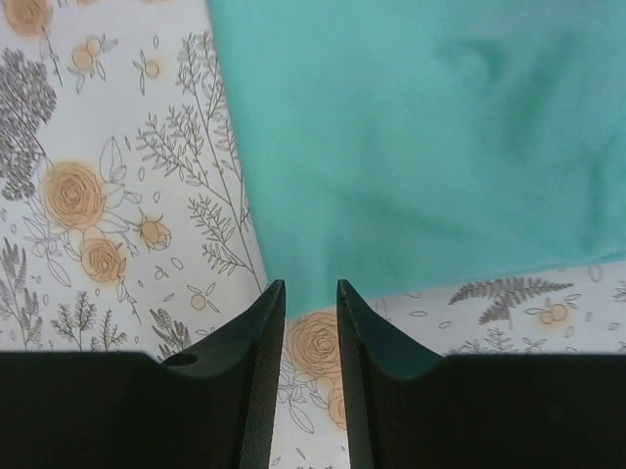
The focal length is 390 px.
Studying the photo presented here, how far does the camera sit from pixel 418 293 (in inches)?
8.09

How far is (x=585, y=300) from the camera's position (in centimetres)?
19.4

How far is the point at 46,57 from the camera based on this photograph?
21.5 centimetres

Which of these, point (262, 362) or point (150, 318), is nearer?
point (262, 362)

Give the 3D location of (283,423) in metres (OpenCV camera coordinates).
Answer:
(-0.018, 0.110, 0.228)

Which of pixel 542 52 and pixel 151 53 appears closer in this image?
pixel 542 52

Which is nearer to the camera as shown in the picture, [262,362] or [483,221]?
[262,362]

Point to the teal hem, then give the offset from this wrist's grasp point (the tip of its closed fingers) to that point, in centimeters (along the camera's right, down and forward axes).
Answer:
(421, 137), offset (5.6, -7.0, 4.4)

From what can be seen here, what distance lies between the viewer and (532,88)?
0.182 metres

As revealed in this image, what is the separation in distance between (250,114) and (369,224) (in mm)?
86

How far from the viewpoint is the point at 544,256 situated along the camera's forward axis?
0.631 feet

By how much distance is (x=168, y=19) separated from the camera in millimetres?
203

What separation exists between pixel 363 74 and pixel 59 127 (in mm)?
176

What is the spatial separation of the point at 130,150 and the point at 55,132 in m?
0.048

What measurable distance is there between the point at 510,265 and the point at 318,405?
132 mm

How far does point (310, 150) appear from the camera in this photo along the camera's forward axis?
20.2 cm

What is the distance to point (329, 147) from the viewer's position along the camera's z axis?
0.658ft

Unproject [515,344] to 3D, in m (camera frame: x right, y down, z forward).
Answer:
(0.107, 0.056, 0.202)
